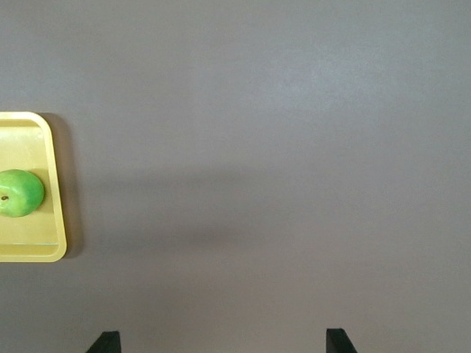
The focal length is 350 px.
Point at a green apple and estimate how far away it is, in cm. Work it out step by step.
Location: (15, 192)
Edge pixels: (14, 169), (14, 216)
Apparent span = 216 − 169 = 47 px
Actual span ≈ 7.8 cm
Distance from the camera = focal length × actual span / apparent span = 350 × 7.8 / 47 = 58.1 cm
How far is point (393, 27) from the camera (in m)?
0.53
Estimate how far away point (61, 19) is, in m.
0.55
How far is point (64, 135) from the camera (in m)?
0.60
